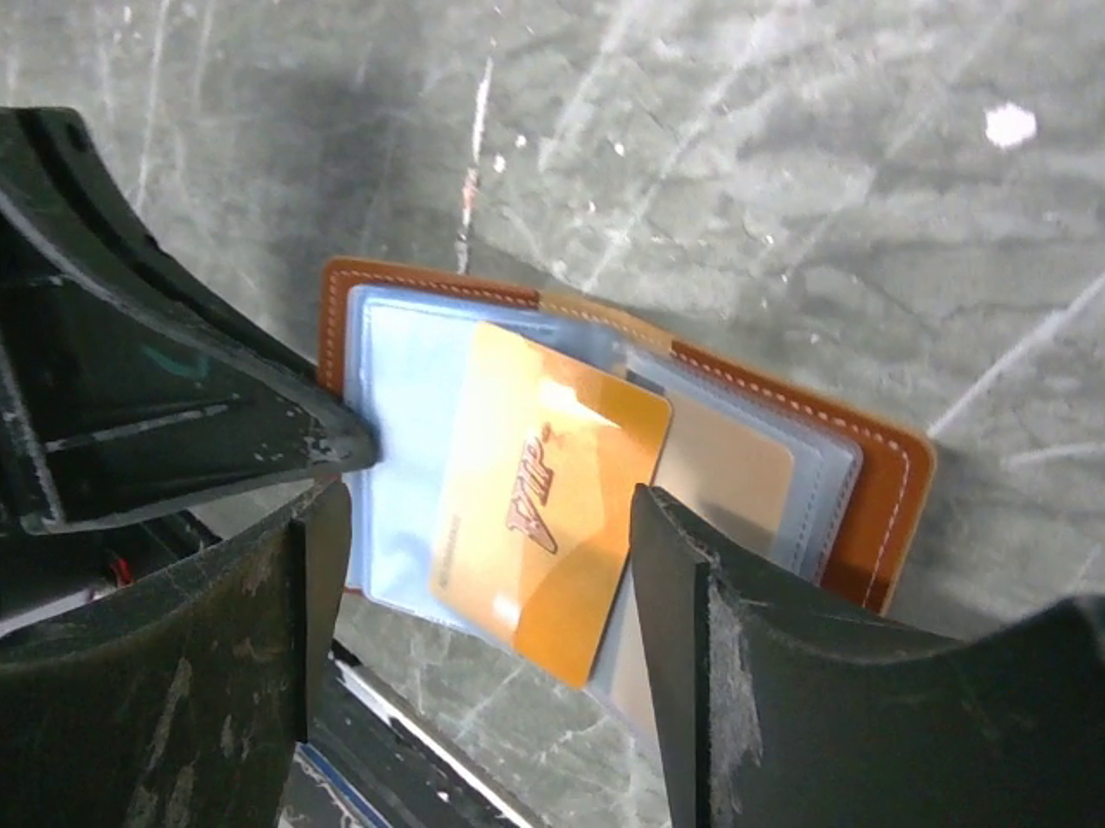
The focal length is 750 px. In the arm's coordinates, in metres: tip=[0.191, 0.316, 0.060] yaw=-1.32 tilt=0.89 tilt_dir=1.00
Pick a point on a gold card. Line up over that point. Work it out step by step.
Gold card: at (556, 426)
Spot straight below the gripper: (589, 461)
Error right in the image ≈ -0.010 m
Error up in the image ≈ 0.007 m
Image right, in the arm's axes = (cos(yaw), sin(yaw)) = (cos(-1.32), sin(-1.32)) = (0.248, -0.969)
Image up, in the arm's axes = (-sin(yaw), cos(yaw)) = (0.969, 0.248)
Move = error right × image right + error up × image up = -0.010 × (0.248, -0.969) + 0.007 × (0.969, 0.248) = (0.004, 0.011) m
Target = tip + move = (0.191, 0.316) + (0.004, 0.011) = (0.195, 0.327) m
Length of the move = √(0.004² + 0.011²) = 0.012 m
Lined up already (within 0.02 m)? 0.012 < 0.02, so yes
